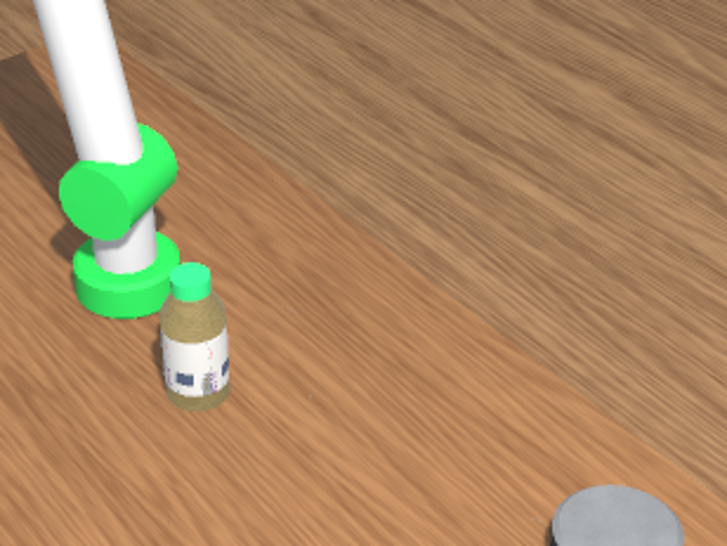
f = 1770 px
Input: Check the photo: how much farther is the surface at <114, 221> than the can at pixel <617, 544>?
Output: About 0.6 feet
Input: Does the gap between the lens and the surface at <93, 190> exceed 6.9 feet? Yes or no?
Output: No
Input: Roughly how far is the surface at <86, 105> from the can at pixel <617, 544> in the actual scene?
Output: About 1.6 feet
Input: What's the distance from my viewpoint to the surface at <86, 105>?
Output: About 4.3 feet
